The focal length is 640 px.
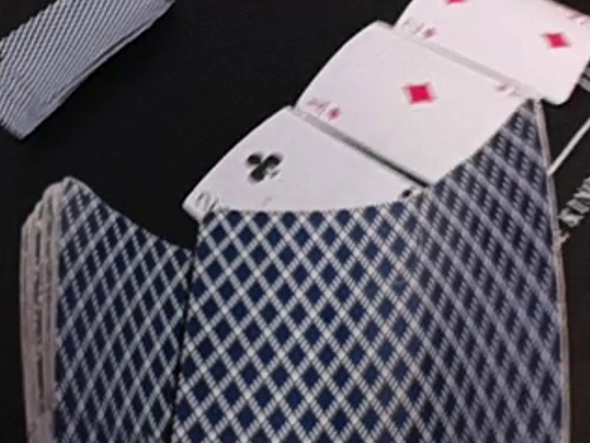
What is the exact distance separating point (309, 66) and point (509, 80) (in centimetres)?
8.7

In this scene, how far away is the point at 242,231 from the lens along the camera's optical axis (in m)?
0.10

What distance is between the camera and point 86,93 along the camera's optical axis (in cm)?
29.0

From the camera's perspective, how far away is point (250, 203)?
0.24 metres

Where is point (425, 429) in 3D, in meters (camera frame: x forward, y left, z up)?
(0.078, -0.017, -0.027)

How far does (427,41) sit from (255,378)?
0.720 ft

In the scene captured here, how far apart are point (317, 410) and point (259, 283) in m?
0.02

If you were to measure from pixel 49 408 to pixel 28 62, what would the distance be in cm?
28.4

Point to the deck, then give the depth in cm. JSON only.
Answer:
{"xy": [365, 416], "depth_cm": 8.1}

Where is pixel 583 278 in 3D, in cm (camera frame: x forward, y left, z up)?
(20.6, -10.1, -2.0)

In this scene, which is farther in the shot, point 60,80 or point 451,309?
point 60,80

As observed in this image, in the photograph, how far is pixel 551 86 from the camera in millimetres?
246

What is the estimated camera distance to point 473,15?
0.897ft

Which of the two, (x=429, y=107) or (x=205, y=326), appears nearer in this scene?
(x=205, y=326)

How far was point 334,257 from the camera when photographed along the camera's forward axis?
92mm

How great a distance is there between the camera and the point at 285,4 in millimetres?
300

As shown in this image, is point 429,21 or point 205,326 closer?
point 205,326

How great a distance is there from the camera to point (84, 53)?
0.30 meters
